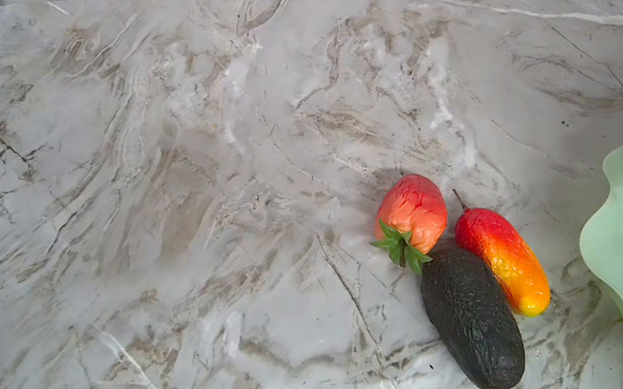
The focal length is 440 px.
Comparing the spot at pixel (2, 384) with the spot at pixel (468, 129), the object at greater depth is the spot at pixel (468, 129).
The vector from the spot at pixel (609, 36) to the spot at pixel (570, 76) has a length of 0.074 meters.
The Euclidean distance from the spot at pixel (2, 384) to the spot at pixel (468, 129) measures 0.423 meters.
